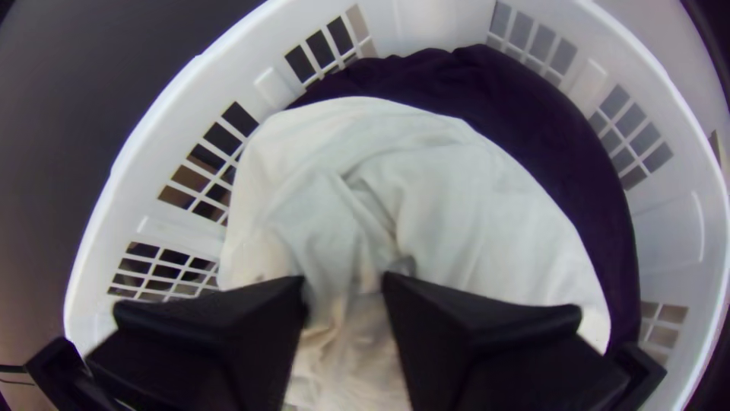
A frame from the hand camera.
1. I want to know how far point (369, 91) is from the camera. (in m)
0.199 m.
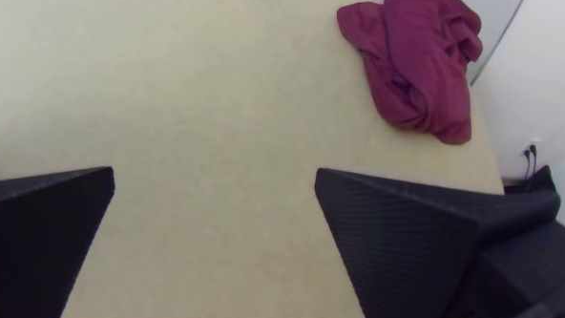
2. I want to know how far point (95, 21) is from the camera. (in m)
0.352 m.
